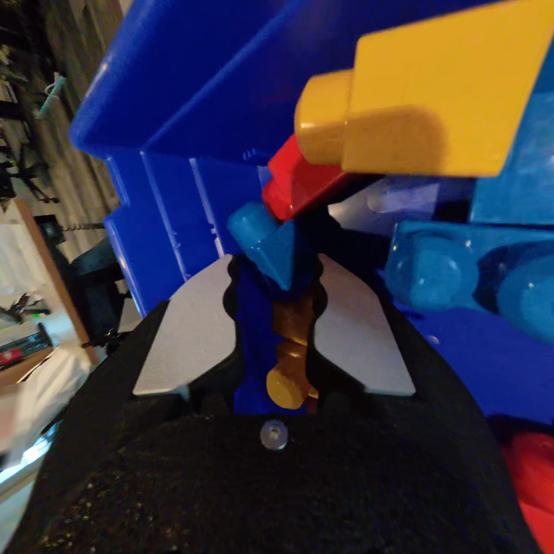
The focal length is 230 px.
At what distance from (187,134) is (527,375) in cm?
20.1

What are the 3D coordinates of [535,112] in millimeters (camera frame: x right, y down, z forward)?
(76, -48, 68)

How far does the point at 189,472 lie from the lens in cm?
4.4

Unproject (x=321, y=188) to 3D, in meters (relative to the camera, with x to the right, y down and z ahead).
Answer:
(0.021, -0.041, 0.109)

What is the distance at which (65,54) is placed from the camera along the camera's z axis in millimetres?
1725

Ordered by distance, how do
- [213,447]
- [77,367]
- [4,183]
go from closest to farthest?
[213,447], [77,367], [4,183]

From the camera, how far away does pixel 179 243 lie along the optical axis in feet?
0.401

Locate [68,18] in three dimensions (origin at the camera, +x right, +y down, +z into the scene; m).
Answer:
(-1.395, -1.729, 1.556)

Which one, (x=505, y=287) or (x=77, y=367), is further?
(x=77, y=367)

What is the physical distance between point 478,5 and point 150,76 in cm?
9.3

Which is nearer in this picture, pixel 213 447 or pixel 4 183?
pixel 213 447

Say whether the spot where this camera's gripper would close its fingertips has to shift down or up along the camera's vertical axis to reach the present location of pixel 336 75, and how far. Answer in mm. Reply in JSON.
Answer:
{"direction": "up", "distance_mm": 52}

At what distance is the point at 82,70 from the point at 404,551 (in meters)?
2.641

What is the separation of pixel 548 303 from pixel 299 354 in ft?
0.367

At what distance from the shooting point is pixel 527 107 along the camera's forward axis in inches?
2.70

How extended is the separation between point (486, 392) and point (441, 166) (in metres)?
0.135

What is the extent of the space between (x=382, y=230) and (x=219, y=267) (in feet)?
0.304

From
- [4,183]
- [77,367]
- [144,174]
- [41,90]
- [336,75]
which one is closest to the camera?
[336,75]

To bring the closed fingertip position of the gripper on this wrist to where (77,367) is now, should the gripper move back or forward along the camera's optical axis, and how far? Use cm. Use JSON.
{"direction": "forward", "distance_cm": 113.2}

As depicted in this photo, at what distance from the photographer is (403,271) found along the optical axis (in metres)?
0.080

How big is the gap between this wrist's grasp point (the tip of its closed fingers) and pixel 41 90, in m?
3.319

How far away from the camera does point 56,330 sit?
4.130ft

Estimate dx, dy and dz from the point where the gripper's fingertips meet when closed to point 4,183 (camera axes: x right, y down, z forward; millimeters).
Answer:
(-2956, -1002, 2375)

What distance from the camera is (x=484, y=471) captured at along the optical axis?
0.049 meters

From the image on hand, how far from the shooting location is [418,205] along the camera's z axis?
118mm

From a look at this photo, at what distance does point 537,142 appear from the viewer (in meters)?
0.069

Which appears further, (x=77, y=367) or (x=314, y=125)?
(x=77, y=367)
